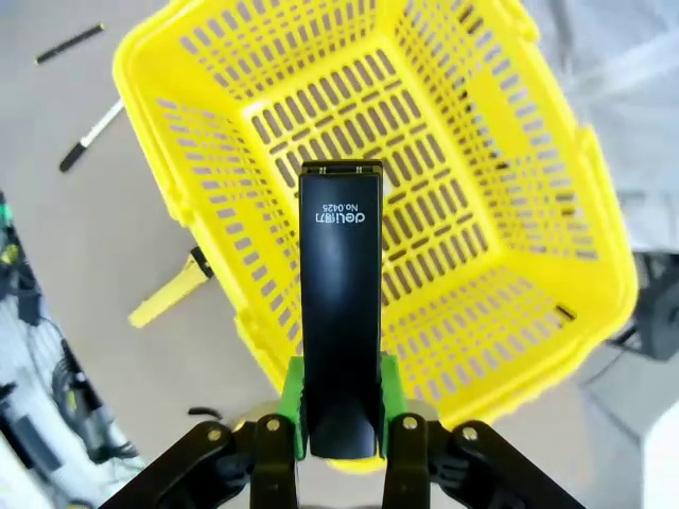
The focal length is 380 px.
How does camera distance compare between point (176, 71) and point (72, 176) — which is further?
point (72, 176)

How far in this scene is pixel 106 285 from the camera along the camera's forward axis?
42.6 centimetres

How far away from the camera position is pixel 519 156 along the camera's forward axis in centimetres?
28.4

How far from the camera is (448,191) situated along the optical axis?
1.298 feet

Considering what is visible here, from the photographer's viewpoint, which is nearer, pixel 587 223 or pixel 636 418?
pixel 587 223

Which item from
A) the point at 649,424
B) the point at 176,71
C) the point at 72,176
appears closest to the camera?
the point at 176,71

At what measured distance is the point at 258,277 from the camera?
27.5 centimetres

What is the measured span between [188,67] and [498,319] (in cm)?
33.1

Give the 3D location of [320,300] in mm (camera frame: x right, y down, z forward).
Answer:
(-6, 12, 120)

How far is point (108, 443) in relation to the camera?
609 millimetres

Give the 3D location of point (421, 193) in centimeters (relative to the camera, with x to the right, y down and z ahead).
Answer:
(8.7, -7.3, 39.6)

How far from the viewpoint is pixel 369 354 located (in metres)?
0.123

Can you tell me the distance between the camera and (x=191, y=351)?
43.5cm

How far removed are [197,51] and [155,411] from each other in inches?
17.22

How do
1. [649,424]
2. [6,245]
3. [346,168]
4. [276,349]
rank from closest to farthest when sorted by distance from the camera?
[346,168], [276,349], [649,424], [6,245]

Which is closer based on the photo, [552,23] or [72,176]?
[552,23]

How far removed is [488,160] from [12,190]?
2.040 ft

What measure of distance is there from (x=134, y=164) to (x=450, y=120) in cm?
35.8

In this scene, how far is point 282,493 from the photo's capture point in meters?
0.073

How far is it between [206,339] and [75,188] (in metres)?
0.261

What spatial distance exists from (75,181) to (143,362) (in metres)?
0.249

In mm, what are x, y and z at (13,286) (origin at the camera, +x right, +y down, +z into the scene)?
(-626, 46, 547)

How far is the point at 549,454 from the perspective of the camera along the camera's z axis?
1.494 feet
